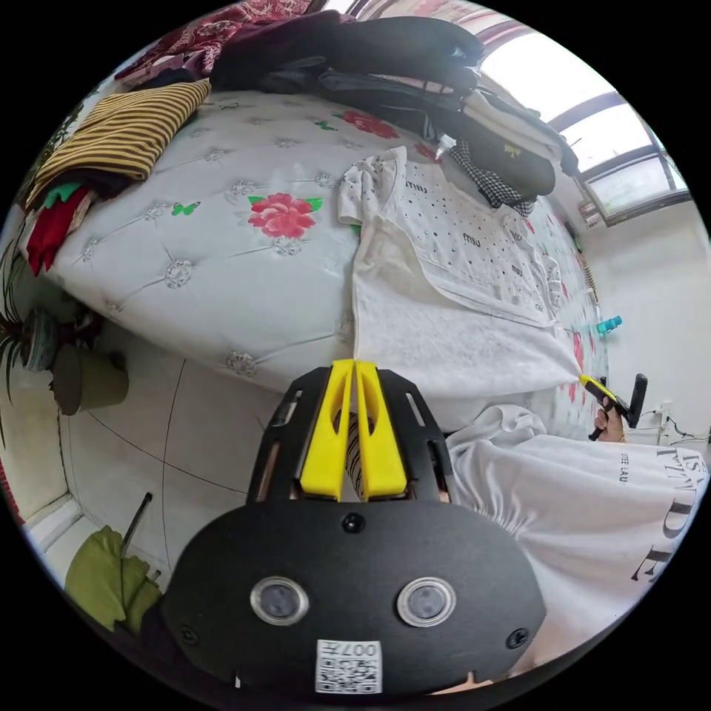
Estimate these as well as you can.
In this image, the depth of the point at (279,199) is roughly 8 inches.
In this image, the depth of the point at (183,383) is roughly 31 inches.
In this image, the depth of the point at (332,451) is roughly 3 inches.
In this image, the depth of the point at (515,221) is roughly 15 inches.
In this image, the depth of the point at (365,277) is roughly 9 inches.
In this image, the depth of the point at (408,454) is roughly 3 inches.
